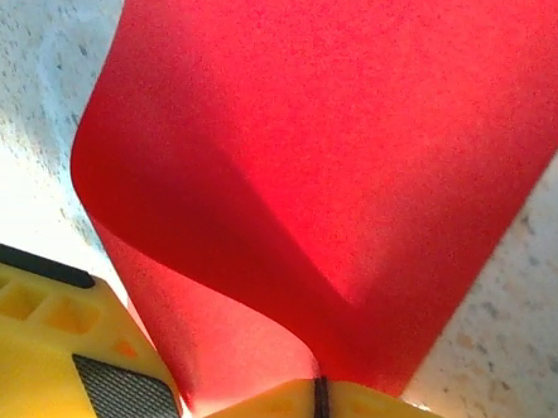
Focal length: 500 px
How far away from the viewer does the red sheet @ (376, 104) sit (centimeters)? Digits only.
7.5
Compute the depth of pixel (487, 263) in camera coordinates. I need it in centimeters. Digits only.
6.9
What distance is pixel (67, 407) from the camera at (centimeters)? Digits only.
11.4
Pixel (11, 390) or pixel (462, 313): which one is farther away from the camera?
pixel (11, 390)
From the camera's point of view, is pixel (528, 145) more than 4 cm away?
yes
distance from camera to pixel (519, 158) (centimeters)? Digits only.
6.1
